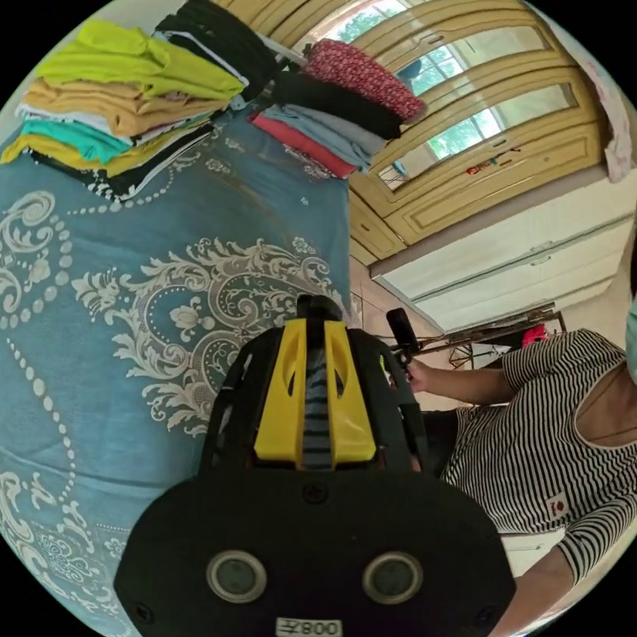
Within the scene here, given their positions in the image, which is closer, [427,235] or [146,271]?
[146,271]

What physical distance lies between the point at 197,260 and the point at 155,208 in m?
0.119

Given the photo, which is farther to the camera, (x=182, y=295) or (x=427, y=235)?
(x=427, y=235)

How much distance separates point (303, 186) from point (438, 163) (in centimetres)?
92.7

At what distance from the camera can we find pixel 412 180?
103.5cm

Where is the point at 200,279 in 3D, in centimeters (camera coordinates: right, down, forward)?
(-17.2, -5.9, 28.8)

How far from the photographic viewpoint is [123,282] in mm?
211

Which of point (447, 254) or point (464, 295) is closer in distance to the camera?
point (447, 254)

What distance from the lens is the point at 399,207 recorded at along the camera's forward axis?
1.207m

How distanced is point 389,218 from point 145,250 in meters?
1.387

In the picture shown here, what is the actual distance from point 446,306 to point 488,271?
70.9 centimetres

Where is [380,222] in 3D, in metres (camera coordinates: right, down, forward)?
(0.413, -0.641, 1.340)

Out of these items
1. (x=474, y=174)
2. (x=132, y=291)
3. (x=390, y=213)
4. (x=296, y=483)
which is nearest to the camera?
(x=296, y=483)

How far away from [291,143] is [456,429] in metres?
0.994

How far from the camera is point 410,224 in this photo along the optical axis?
4.319ft

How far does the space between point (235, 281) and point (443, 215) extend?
144.5 centimetres

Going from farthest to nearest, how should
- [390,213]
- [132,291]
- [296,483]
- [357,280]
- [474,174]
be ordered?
1. [357,280]
2. [390,213]
3. [474,174]
4. [132,291]
5. [296,483]

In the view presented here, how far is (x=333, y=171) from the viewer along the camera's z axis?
0.669 m

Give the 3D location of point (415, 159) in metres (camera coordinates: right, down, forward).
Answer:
(0.516, -0.853, 0.915)

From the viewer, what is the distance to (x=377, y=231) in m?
1.418

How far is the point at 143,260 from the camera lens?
0.775 feet

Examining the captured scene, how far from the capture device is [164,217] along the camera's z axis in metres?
0.270

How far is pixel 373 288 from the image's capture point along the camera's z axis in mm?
1839
